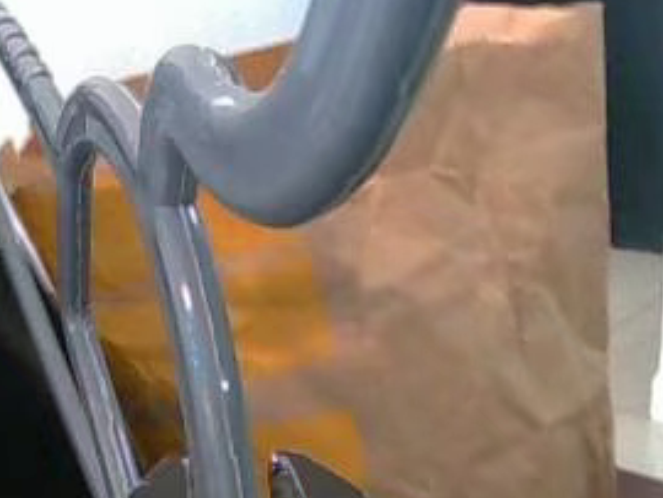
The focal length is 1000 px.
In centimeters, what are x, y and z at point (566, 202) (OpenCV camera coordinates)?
(8.1, -1.5, 37.5)

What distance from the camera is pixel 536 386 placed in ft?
1.158

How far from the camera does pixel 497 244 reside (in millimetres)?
338

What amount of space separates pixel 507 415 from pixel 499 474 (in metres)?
0.020

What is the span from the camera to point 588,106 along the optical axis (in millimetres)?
391

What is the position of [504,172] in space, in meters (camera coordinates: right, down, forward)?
(0.055, -0.024, 0.344)

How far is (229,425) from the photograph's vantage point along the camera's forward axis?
8.2 centimetres

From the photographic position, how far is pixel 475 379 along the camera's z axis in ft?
1.079

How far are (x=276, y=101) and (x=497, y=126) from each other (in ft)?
0.941

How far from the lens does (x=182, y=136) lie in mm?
75

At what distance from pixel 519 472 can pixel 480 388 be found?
0.036m

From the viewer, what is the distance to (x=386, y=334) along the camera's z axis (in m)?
0.310

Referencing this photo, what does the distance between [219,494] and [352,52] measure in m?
0.040

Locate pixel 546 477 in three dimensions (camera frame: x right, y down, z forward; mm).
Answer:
(73, 80, 355)

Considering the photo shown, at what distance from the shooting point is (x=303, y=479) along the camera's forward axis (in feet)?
0.286

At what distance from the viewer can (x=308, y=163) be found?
6.3 cm
